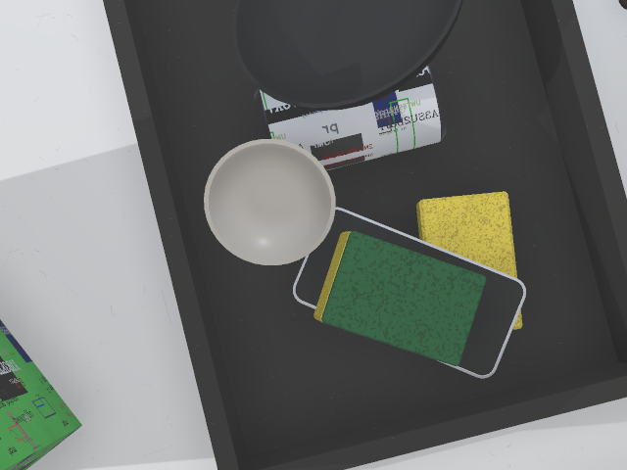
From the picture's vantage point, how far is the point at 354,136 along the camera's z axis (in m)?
0.669

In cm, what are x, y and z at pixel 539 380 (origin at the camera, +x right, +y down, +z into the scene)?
(16.1, 10.4, 72.0)

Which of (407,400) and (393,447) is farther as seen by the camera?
(407,400)

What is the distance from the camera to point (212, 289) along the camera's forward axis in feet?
2.372

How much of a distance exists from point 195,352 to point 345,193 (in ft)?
0.542

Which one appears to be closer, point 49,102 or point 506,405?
point 506,405

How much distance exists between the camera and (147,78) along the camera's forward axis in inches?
27.01

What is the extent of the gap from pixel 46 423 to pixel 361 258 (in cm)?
23.0

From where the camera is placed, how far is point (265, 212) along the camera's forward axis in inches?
26.76

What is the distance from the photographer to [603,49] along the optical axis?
29.03 inches

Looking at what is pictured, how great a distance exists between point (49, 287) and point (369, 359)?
9.31 inches

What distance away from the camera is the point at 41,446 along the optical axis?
24.10 inches

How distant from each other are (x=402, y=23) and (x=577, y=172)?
163 mm

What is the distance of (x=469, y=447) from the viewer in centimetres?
72.0

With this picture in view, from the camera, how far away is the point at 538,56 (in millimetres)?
727

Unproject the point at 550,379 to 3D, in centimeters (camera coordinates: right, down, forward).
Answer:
(16.9, 10.3, 71.9)
